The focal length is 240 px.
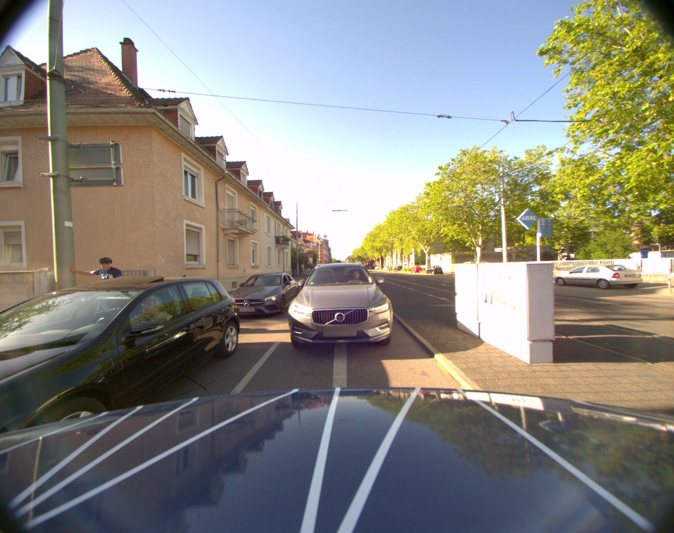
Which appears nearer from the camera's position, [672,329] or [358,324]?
[358,324]

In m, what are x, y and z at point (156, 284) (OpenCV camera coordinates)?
(-7.19, 0.60, 9.35)

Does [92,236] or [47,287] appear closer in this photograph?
[47,287]

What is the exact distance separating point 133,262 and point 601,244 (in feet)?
114

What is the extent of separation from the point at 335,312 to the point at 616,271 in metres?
18.5

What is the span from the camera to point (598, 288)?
14.5m

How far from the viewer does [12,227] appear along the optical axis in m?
9.21

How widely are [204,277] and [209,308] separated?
9.87m

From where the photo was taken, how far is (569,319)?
247 inches

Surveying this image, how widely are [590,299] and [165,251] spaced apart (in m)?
17.6

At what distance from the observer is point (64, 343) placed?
3073 mm

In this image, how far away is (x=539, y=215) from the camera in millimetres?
27222

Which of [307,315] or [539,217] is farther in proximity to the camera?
[539,217]

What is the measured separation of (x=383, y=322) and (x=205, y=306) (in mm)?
3035

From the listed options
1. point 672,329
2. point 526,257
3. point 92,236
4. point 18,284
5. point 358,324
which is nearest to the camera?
point 358,324

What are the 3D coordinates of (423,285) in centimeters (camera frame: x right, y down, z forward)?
(631, 117, 1755)

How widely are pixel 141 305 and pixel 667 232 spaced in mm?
60761

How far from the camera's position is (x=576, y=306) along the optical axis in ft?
26.5

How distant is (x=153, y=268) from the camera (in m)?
9.23

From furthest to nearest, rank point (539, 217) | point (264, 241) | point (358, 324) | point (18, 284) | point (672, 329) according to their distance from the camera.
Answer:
1. point (539, 217)
2. point (264, 241)
3. point (18, 284)
4. point (672, 329)
5. point (358, 324)

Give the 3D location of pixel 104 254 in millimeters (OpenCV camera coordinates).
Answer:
(-9109, -564, 9237)

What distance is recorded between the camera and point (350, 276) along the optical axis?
6327 millimetres

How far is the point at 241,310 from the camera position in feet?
23.9
